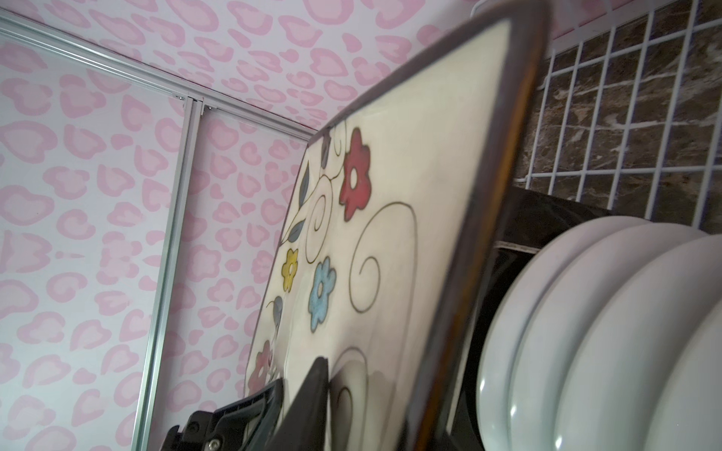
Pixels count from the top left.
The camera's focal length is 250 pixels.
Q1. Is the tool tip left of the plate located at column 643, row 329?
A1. yes

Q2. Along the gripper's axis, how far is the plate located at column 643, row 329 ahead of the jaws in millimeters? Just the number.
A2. 22

